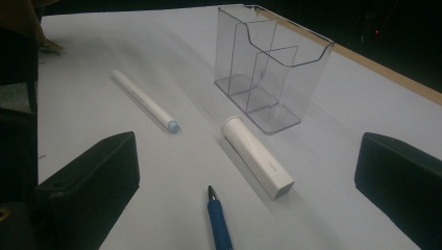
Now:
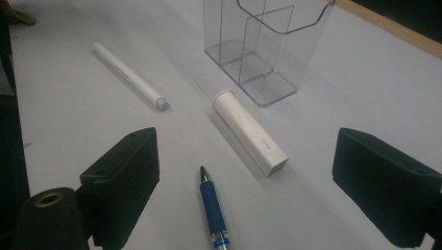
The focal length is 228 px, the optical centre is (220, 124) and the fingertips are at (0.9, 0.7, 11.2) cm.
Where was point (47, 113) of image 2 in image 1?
[64, 129]
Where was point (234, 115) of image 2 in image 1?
[242, 138]
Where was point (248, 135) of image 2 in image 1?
[255, 158]
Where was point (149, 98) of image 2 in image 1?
[162, 121]
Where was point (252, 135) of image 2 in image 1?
[259, 158]
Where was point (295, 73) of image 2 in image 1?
[298, 106]
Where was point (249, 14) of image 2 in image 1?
[260, 49]
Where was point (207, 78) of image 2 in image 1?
[216, 107]
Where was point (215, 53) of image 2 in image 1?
[224, 85]
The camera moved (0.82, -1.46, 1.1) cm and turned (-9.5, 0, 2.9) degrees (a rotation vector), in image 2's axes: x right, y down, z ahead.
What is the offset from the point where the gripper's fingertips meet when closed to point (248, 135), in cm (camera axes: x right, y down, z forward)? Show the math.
Match in image 1: (255, 158)
Lens distortion: small
With the camera's turn undone = (255, 158) rotated by (9.5, 0, -2.9) degrees = (255, 118)
Shift in y = 118 - 135 = -17 px
Pixels from centre = 118 - 124 = -6 px
Depth = (focal length * move down - pixels from centre * move ahead) / shift = (228 * (-1.46) - (-6) * 1.1) / (-17) = (-332.88 - (-6.6)) / (-17) = -326.28 / (-17) = 19.2 cm
Right of the camera = (x - centre x) * depth / focal length = (248 - 220) * 19.2 / 228 = 2.4 cm
Down from the camera = (y - centre y) * depth / focal length = (135 - 124) * 19.2 / 228 = 0.9 cm
Offset = (right, down, depth) - fingertips = (2.4, 0.9, 19.2) - (0.9, 0.7, 11.2) = (1.5, 0.2, 8.0) cm
If I closed now, would that point be between the fingertips? no
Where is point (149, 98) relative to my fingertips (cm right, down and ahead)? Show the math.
Match in image 1: (162, 121)
Lens distortion: small
With the camera's turn undone = (162, 121) rotated by (9.5, 0, -2.9) degrees = (160, 86)
Shift in y = 86 - 98 = -12 px
Pixels from centre = 86 - 124 = -38 px
Depth = (focal length * move down - pixels from centre * move ahead) / shift = (228 * (-1.46) - (-38) * 1.1) / (-12) = (-332.88 - (-41.8)) / (-12) = -291.08 / (-12) = 24.3 cm
Right of the camera = (x - centre x) * depth / focal length = (149 - 220) * 24.3 / 228 = -7.6 cm
Down from the camera = (y - centre y) * depth / focal length = (98 - 124) * 24.3 / 228 = -2.8 cm
Offset = (right, down, depth) - fingertips = (-7.6, -2.8, 24.3) - (0.9, 0.7, 11.2) = (-8.5, -3.5, 13.1) cm
If I closed now, would that point be between the fingertips? no
